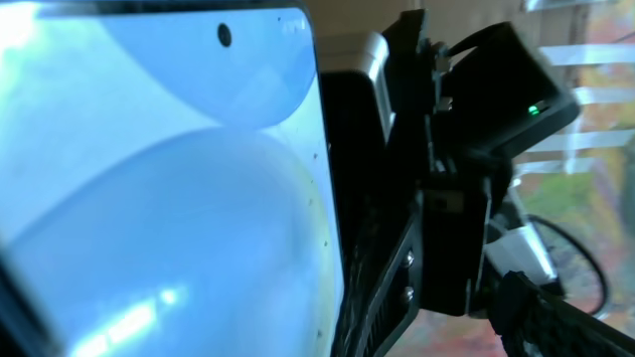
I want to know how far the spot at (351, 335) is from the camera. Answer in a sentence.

That's 11.0 centimetres.

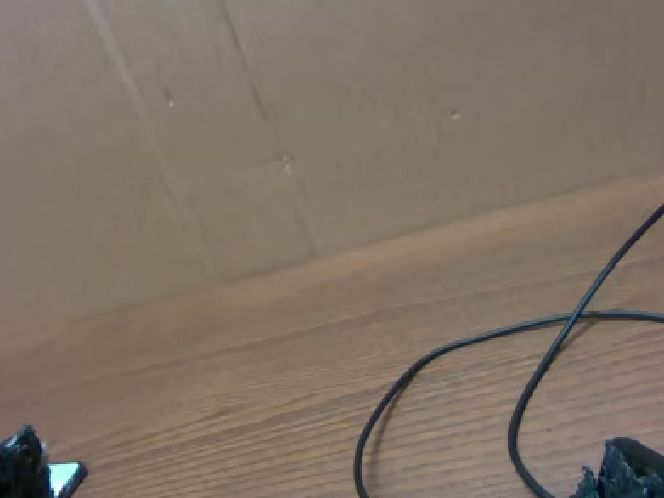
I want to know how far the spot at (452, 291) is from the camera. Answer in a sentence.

That's 49.5 centimetres.

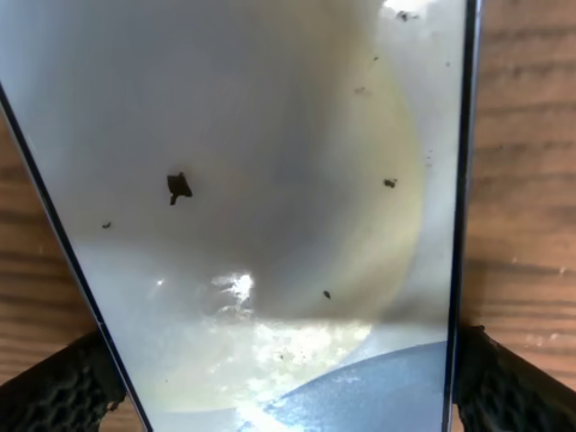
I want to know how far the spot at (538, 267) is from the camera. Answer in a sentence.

That's 8.7 centimetres.

